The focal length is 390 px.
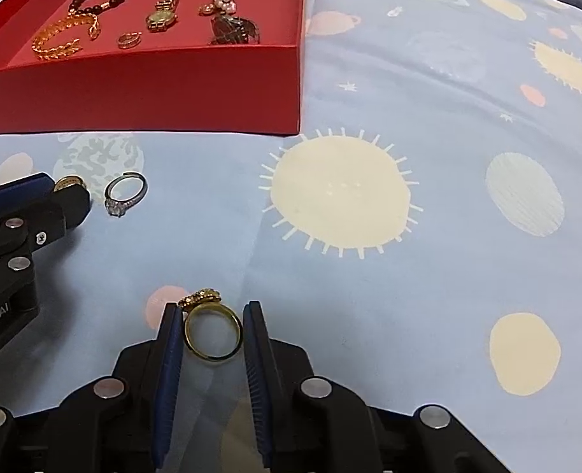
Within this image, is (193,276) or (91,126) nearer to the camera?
(193,276)

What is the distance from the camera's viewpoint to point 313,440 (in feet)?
0.23

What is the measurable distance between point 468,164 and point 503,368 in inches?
3.75

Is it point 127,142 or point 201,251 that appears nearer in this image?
point 201,251

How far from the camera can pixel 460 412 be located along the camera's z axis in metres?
0.12

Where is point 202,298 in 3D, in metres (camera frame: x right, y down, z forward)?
(-0.031, 0.022, 0.135)

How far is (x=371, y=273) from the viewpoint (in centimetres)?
14.6

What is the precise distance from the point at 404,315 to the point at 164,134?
13.9cm

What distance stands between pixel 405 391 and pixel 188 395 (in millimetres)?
73

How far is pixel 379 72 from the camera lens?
0.682ft

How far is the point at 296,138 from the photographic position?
181 millimetres

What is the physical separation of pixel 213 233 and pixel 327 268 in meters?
0.05

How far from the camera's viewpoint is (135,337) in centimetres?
13.1

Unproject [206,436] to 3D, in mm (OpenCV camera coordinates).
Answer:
(-25, 66, 114)

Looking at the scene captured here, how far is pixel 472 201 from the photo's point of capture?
164 millimetres

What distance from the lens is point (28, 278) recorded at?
0.09 m

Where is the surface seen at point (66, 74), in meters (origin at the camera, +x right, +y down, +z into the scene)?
(-0.103, -0.077, 0.151)

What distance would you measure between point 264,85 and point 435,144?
88mm

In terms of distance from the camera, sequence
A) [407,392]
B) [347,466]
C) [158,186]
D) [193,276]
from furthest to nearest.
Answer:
[158,186]
[193,276]
[407,392]
[347,466]

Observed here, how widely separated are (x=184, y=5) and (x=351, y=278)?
0.811 feet

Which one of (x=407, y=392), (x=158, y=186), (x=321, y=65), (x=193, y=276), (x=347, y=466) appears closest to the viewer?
(x=347, y=466)

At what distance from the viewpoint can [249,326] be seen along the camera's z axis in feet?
0.37

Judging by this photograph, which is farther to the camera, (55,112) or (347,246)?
(55,112)
